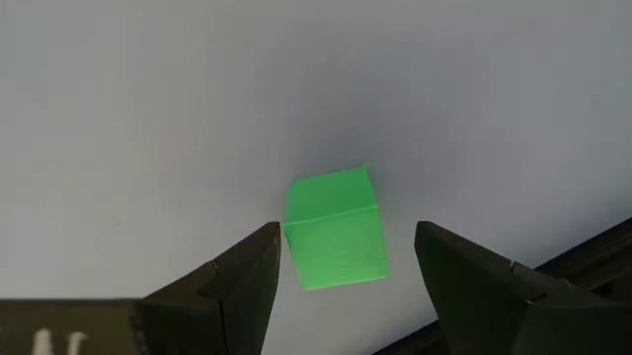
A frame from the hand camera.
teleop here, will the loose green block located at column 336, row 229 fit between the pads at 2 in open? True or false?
true
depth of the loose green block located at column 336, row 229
around 10.2 cm
